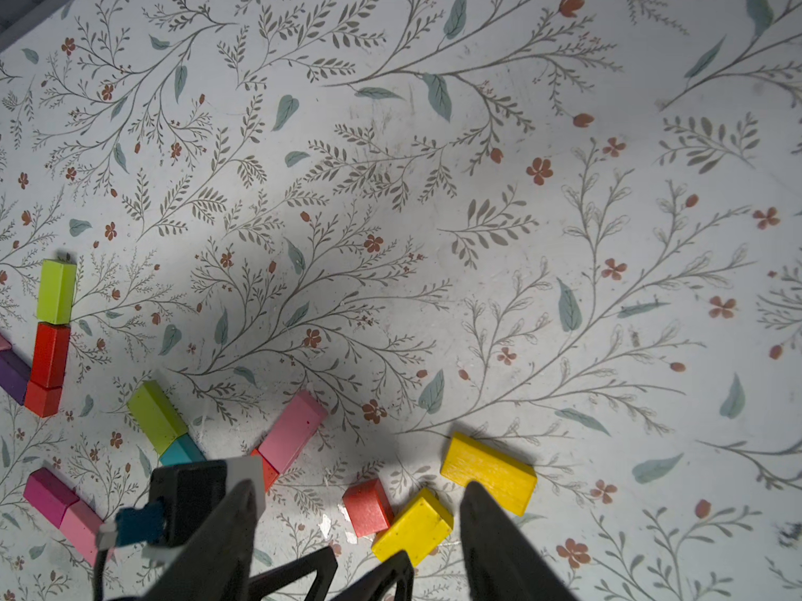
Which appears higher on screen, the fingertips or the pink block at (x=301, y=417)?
the pink block at (x=301, y=417)

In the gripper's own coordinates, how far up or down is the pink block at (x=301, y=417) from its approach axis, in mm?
124 mm down

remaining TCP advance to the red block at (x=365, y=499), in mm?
119 mm

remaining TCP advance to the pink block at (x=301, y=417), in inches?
6.2 in

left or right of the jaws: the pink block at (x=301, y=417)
left

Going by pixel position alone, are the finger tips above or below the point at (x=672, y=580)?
above

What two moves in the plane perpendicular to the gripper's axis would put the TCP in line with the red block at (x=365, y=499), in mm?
1 mm right / 166 mm down

